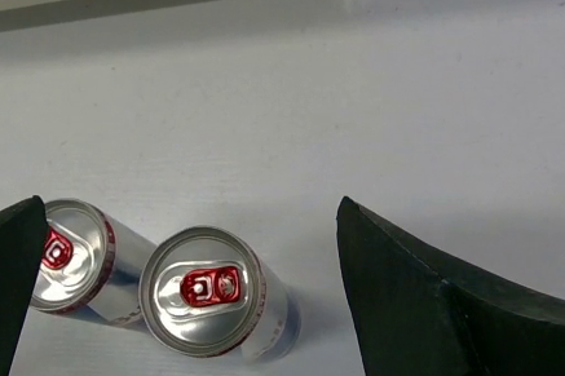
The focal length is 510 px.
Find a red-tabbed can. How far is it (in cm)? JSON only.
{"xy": [95, 260], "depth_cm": 22.4}
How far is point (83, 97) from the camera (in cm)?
43.5
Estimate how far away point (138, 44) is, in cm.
44.0
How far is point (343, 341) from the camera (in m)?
0.305
